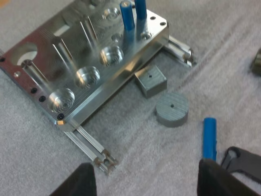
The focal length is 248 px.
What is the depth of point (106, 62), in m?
0.39
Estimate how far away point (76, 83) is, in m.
0.38
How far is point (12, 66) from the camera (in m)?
0.41
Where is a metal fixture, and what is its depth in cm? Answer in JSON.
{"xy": [94, 53], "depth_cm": 40.1}
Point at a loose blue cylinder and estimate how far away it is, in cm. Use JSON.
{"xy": [210, 138], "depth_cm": 35.5}
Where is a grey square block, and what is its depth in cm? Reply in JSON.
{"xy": [150, 81], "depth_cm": 39.7}
